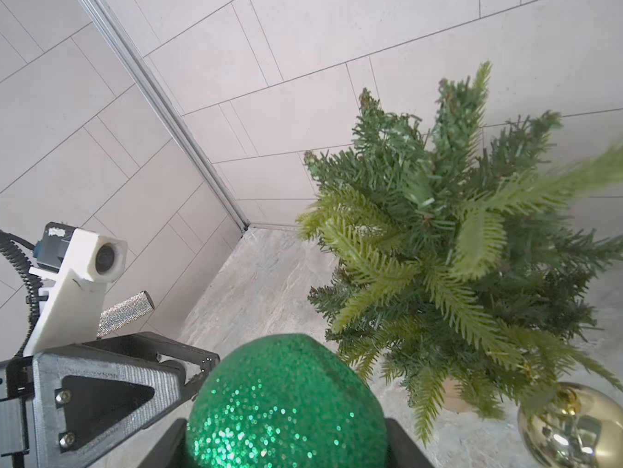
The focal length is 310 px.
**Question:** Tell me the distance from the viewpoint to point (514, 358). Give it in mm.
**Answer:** The depth is 189mm.

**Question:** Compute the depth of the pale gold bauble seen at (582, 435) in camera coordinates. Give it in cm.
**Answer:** Somewhere near 19.1cm.

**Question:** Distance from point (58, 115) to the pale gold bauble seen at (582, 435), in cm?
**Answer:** The distance is about 83.9cm.

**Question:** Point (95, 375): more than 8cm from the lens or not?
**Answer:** yes

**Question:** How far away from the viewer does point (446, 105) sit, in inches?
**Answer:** It's 6.8in away.

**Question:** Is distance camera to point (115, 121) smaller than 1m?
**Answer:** yes

